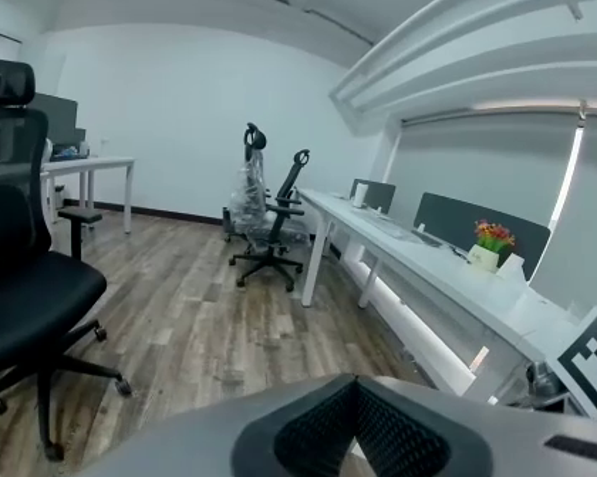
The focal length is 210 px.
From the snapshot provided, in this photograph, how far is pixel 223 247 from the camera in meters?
2.257

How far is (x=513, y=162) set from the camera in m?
0.851

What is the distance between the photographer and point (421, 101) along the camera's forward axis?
1552mm

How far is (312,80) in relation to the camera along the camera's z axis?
2506 mm

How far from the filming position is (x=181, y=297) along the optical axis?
1.342 meters

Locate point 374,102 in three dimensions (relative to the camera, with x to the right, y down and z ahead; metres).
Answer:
(0.814, -1.654, 2.295)

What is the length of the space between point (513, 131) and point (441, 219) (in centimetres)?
78.3

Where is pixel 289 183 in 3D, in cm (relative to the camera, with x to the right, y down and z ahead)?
(-10.3, -56.2, 225.3)

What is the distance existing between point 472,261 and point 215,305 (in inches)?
56.09

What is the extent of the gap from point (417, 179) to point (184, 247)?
2247mm

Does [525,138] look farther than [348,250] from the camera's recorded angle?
No

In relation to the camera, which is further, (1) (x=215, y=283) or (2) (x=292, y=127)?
(2) (x=292, y=127)

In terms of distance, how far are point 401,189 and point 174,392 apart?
7.302 ft

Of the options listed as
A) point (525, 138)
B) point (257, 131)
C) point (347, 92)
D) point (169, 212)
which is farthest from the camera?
point (169, 212)

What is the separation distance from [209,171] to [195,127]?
21.89 inches

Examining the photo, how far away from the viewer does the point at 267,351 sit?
41.01 inches

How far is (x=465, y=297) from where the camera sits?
0.312 meters

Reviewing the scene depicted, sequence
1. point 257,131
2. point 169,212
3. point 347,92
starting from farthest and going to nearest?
point 169,212 > point 347,92 > point 257,131

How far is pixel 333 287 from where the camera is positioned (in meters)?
1.898

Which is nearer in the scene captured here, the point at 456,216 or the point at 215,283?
the point at 456,216

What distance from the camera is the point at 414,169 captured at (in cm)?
177.9

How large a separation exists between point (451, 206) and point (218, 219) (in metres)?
2.643

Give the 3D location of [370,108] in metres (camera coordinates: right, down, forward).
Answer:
(0.822, -1.687, 2.479)
